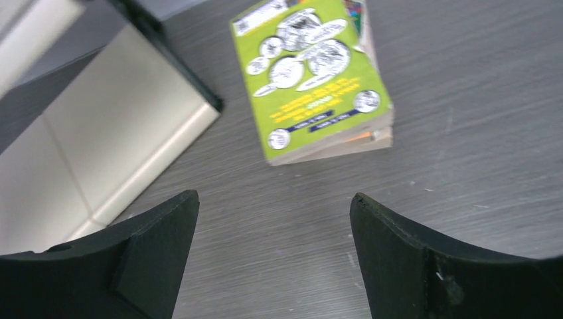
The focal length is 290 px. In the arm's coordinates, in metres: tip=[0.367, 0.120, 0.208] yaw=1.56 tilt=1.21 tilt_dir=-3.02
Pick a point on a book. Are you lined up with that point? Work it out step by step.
Book: at (321, 102)
Going straight down, the gripper lands at: (330, 229)
Error right in the image ≈ 0.011 m (measured in the arm's xy plane; from this camera angle, the point appears left of the landing spot)
Error up in the image ≈ 0.115 m
Image right, in the arm's axes = (cos(yaw), sin(yaw)) = (cos(1.56), sin(1.56)) = (0.011, 1.000)
Image up, in the arm's axes = (-sin(yaw), cos(yaw)) = (-1.000, 0.011)
Move = error right * image right + error up * image up = 0.011 * (0.011, 1.000) + 0.115 * (-1.000, 0.011) = (-0.115, 0.012) m
Goal = tip + move = (0.367, 0.120) + (-0.115, 0.012) = (0.252, 0.132) m
Distance to move = sqrt((-0.115)^2 + 0.012^2) = 0.116 m
Lined up (within 0.02 m)? 0.116 >= 0.02, so no
